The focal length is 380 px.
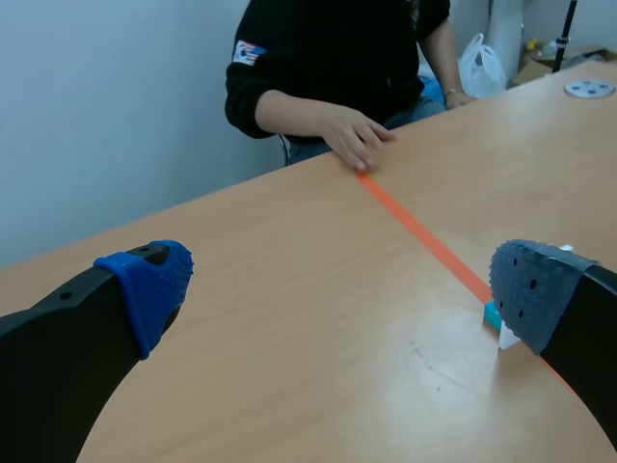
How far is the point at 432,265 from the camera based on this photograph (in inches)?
16.74

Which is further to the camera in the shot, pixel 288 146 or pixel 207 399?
pixel 288 146

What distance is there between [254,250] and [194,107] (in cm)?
59.5

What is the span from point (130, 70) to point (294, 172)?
1.569 ft

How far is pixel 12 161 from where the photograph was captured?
0.744 m

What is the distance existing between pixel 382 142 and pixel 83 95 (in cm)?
62.1

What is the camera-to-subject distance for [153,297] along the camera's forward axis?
0.313 ft

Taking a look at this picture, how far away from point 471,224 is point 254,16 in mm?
602

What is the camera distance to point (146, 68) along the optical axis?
2.718 feet

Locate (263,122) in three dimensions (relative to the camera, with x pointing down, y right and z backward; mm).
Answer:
(-219, -91, -716)

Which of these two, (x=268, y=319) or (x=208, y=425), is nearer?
(x=208, y=425)

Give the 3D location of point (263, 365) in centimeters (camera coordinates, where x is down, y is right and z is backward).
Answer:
(12.3, -4.7, -36.8)

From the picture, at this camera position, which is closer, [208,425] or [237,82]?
[208,425]

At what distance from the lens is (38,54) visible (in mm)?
703

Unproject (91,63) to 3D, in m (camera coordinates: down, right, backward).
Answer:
(-0.356, -0.447, -0.759)

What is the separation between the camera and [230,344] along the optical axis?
39.2 centimetres

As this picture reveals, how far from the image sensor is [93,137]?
81.6 cm

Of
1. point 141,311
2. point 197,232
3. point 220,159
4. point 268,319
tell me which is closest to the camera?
point 141,311

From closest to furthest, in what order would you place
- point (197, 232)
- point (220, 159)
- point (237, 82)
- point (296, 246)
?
point (296, 246) < point (197, 232) < point (237, 82) < point (220, 159)

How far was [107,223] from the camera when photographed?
0.913 metres

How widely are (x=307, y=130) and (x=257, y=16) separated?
0.291 metres

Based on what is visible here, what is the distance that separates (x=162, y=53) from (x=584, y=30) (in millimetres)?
2309

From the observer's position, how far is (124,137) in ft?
2.818
